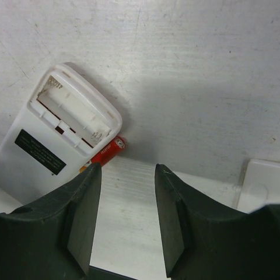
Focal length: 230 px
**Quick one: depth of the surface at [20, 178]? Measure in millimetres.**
175 millimetres

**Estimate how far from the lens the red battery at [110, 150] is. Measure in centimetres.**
15.1 centimetres

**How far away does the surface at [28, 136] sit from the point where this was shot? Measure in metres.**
0.149 metres

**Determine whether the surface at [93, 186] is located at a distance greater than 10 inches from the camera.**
no

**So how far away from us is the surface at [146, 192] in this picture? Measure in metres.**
0.173 metres

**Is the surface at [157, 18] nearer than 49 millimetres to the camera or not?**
no

